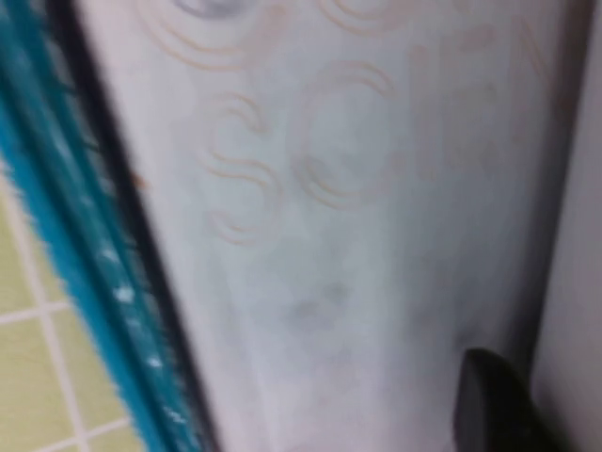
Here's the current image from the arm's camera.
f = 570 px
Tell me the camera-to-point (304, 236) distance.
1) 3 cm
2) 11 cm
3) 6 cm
2
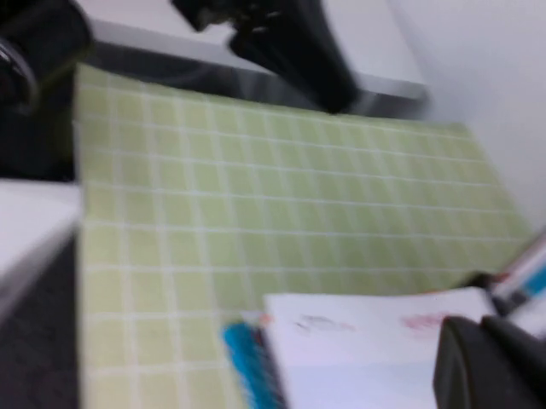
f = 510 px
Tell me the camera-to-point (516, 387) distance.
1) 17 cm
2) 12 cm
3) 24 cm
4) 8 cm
4
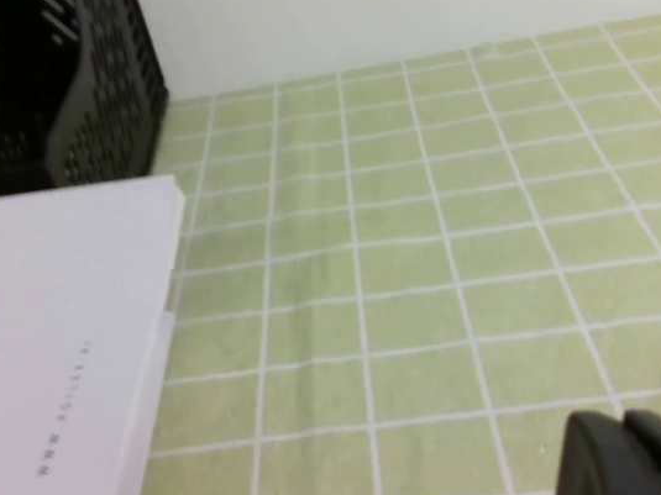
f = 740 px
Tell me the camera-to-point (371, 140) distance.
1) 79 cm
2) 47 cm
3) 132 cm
2
